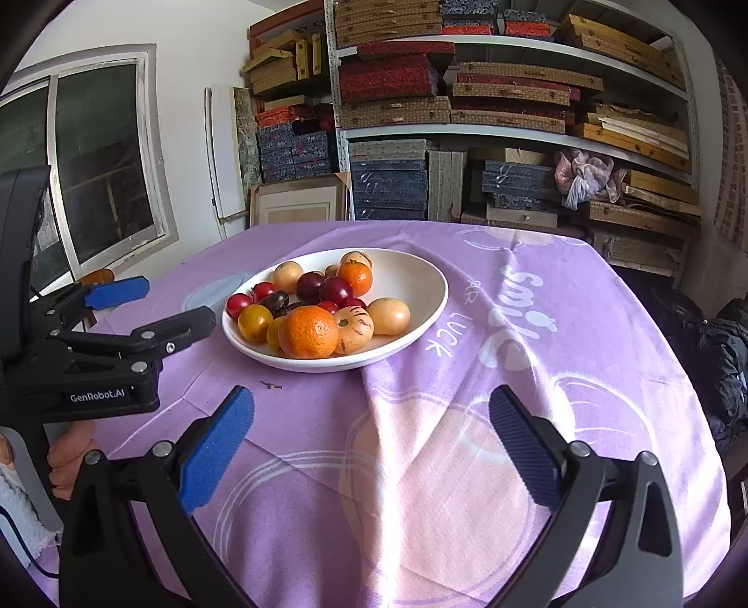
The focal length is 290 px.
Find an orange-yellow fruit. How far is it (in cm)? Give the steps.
Location: (307, 334)
Edges: (278, 332), (338, 332)
Size in pixels = 338 - 278 = 60 px
Real size ≈ 5.0 cm
Depth = focal length · real size / size in pixels = 290 · 5.0 / 60 = 24.2 cm
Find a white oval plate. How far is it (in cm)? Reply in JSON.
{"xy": [406, 277], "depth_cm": 37.4}
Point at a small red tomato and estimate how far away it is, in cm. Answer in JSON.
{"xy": [237, 302], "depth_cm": 29.7}
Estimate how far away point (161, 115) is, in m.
0.900
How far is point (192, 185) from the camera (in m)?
1.222
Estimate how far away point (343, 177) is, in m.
1.323
